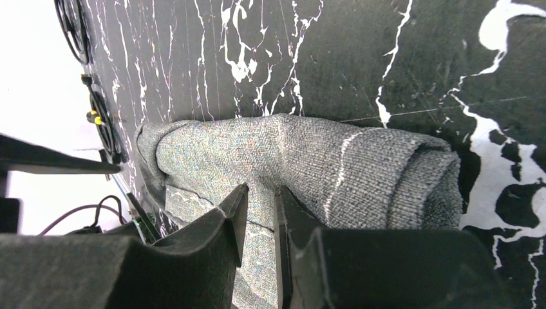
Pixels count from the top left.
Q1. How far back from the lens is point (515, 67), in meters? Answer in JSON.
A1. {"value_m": 0.069}

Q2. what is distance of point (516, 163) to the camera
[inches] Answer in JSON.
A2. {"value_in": 2.9}

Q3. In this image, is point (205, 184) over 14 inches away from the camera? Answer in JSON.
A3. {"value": false}

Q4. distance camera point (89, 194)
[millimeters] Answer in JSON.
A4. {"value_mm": 717}

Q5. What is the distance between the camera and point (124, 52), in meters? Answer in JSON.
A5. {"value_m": 0.318}

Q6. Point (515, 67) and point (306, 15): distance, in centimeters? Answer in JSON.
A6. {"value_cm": 7.3}

